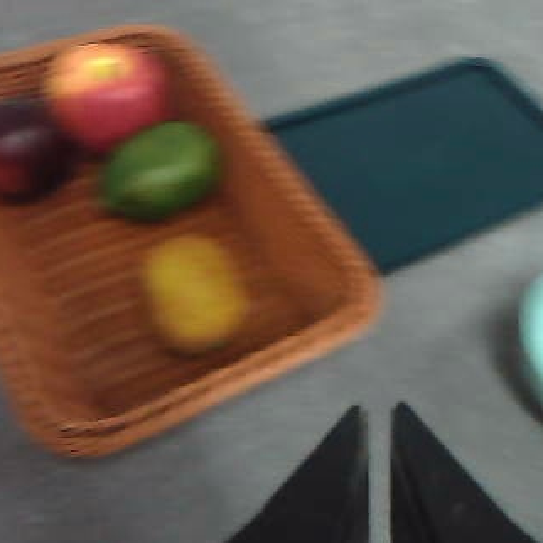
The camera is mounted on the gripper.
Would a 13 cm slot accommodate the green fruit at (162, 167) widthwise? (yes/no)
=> yes
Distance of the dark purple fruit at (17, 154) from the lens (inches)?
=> 18.3 in from the camera.
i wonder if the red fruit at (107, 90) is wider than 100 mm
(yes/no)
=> no
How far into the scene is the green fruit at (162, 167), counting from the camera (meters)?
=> That's 0.474 m.
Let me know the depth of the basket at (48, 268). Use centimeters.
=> Depth: 47.1 cm.
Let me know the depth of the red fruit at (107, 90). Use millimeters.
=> Close to 484 mm.
